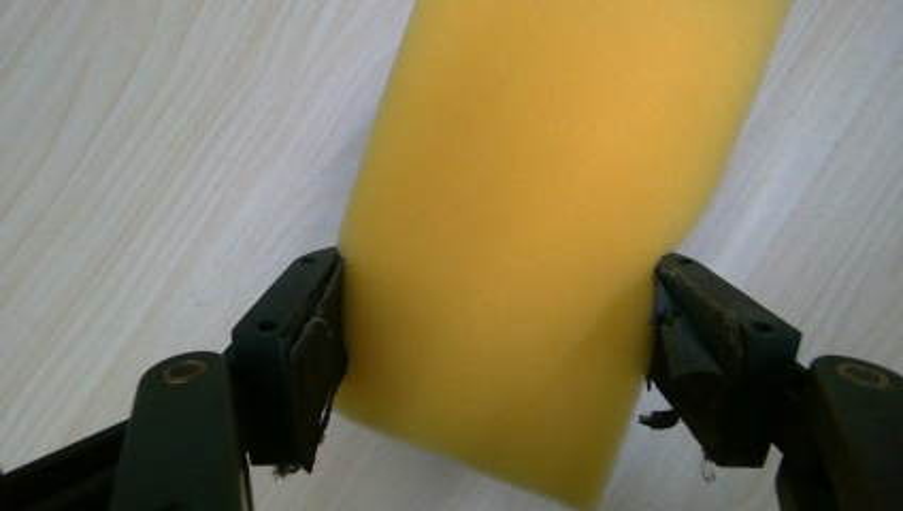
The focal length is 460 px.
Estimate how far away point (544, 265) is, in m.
0.09
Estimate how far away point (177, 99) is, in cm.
18.8
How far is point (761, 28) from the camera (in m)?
0.09
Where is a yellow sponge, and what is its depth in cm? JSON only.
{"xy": [563, 111], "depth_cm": 9.0}
